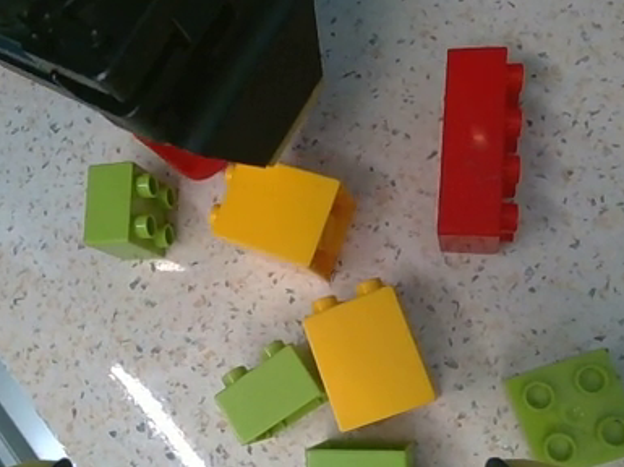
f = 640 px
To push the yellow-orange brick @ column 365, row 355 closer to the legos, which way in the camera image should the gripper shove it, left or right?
right
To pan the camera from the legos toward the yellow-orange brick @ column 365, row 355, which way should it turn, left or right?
left
